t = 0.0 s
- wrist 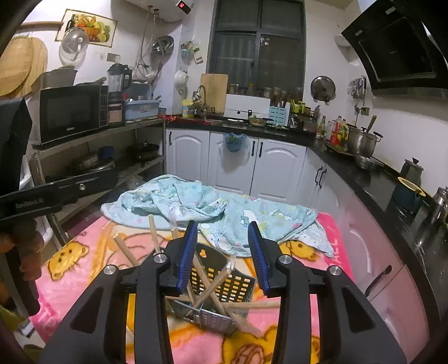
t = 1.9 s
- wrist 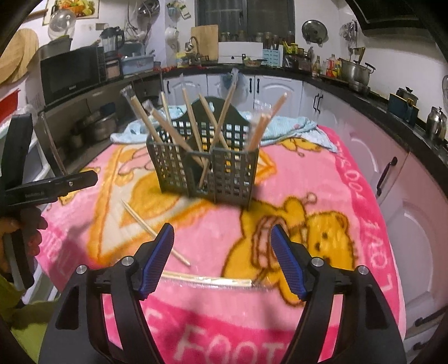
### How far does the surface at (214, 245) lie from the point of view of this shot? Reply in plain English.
Maybe 0.8 feet.

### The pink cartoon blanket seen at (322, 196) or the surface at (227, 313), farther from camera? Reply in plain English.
That would be the pink cartoon blanket seen at (322, 196).

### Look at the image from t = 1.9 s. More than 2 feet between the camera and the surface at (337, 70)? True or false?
true

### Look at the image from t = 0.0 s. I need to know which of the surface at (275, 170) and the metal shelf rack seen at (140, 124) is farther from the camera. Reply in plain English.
The surface at (275, 170) is the more distant one.

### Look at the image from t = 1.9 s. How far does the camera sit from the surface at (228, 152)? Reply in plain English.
Maybe 0.7 feet.

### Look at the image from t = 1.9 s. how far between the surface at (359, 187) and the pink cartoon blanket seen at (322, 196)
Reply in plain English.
approx 0.4 feet

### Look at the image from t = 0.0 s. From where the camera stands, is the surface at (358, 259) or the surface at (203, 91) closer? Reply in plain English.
The closer one is the surface at (358, 259).

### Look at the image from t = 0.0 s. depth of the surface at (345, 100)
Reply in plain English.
4.5 feet from the camera.

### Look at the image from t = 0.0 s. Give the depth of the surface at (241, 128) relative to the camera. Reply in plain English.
It's about 4.5 feet away.

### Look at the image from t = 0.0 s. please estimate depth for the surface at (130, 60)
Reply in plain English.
3.7 feet.

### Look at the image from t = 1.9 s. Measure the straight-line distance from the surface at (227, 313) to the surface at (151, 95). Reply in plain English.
About 5.8 feet.

